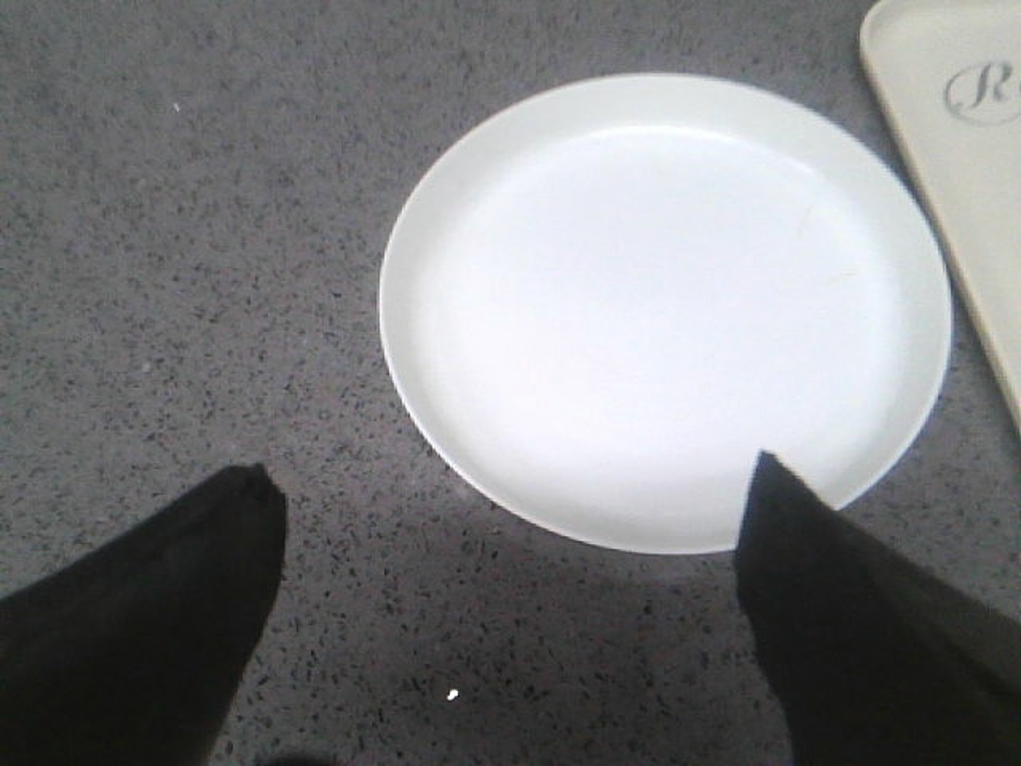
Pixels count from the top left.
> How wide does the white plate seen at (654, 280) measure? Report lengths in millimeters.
About 182 millimeters.
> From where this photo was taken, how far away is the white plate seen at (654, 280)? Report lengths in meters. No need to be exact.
I'd say 0.28 meters.
